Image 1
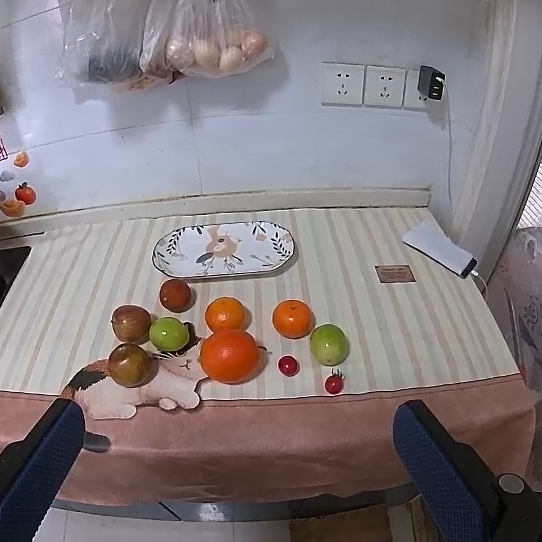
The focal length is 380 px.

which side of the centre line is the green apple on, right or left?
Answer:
Left.
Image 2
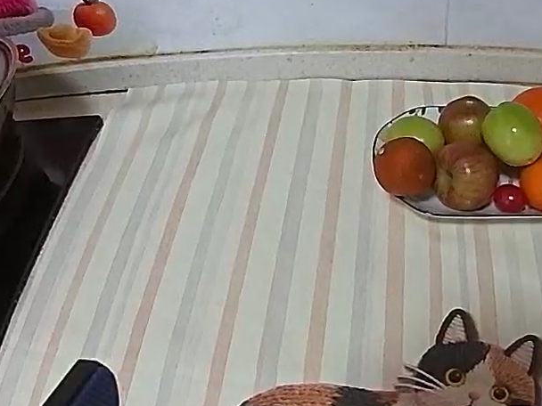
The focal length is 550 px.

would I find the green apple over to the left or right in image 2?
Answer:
Right.
